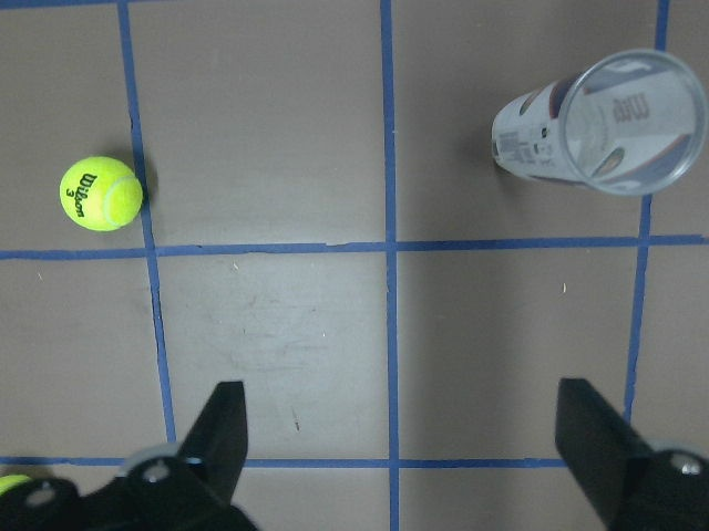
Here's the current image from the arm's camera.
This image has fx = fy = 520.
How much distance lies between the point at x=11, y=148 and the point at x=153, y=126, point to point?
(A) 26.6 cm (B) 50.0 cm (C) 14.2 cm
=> C
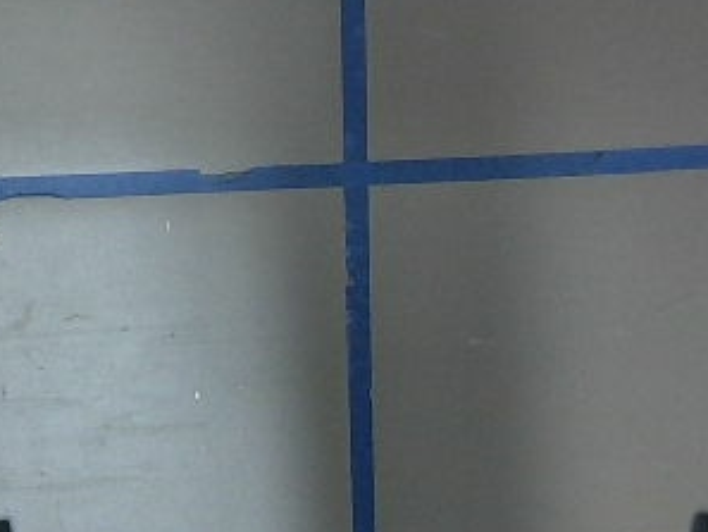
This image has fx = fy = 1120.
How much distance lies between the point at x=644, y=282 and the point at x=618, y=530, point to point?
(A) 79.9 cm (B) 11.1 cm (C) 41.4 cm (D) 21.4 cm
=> B
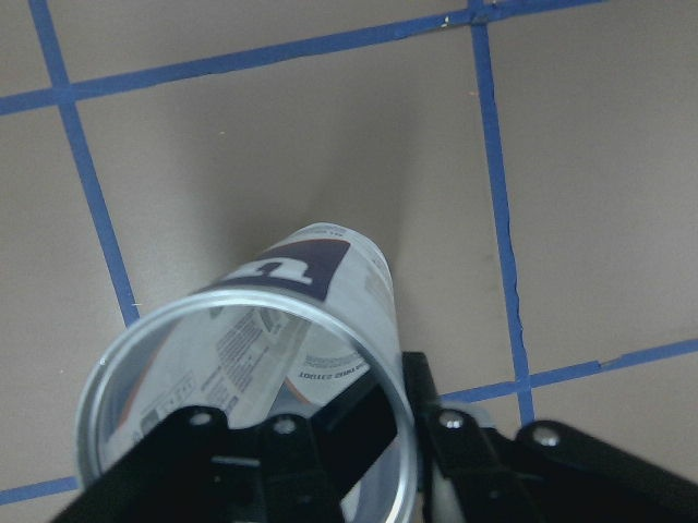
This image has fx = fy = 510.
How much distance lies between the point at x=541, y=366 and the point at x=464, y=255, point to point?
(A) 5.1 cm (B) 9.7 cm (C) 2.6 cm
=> B
